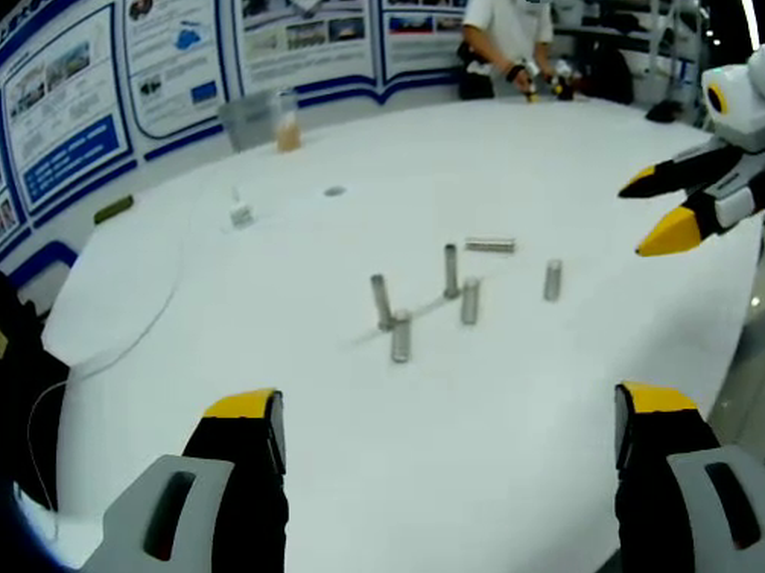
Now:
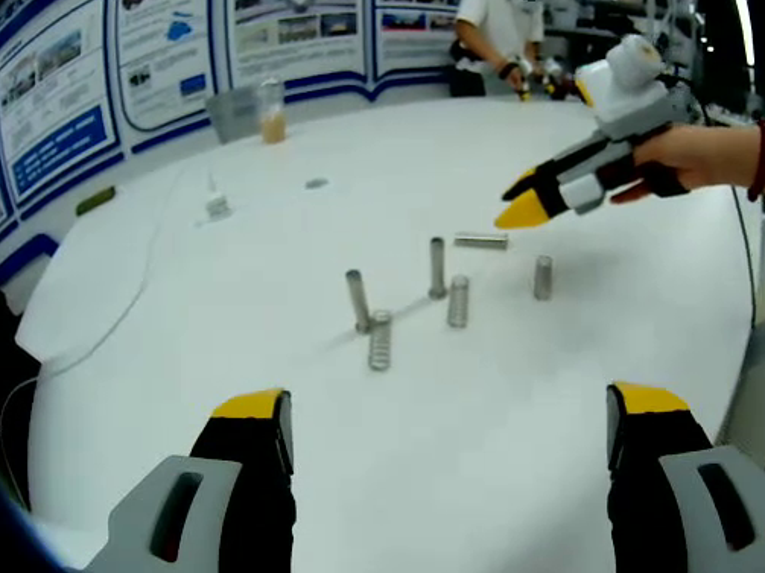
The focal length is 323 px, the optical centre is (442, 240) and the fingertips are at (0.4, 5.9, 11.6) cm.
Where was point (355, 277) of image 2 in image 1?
[378, 281]
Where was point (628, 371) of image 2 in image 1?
[629, 365]
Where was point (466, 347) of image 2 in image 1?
[478, 343]
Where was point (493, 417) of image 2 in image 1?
[503, 405]
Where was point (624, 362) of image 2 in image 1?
[625, 357]
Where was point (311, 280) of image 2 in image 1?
[334, 284]
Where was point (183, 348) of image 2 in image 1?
[213, 350]
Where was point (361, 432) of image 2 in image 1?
[383, 419]
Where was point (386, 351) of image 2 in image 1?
[407, 347]
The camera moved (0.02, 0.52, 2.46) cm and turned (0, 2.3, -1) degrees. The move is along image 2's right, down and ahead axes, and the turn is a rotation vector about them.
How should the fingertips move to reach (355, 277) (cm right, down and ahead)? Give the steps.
In image 1: (378, 281)
Lens distortion: small
Corrected for the turn = (378, 281) rotated by (0, -2.3, 1) degrees = (364, 280)
Parallax in x = 364 - 355 = 9 px, too small to triangulate
Depth by eye: about 22.4 cm
Right of the camera: about -6.3 cm
Down from the camera: about 2.7 cm
From the fingertips = (right, down, depth) - fingertips = (-6.3, 2.7, 22.4) - (0.4, 5.9, 11.6) = (-6.7, -3.2, 10.8) cm
Would the fingertips close on that exact spot? no
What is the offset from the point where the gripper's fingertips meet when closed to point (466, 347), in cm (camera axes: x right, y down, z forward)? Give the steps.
In image 1: (478, 343)
Lens distortion: small
Corrected for the turn = (478, 343) rotated by (0, -2.3, 1) degrees = (463, 343)
Parallax in y = 343 - 347 = -4 px, too small to triangulate
Depth by eye: about 24.0 cm
Right of the camera: about 1.8 cm
Down from the camera: about 8.3 cm
From the fingertips = (right, down, depth) - fingertips = (1.8, 8.3, 24.0) - (0.4, 5.9, 11.6) = (1.4, 2.4, 12.4) cm
Would the fingertips close on that exact spot? no
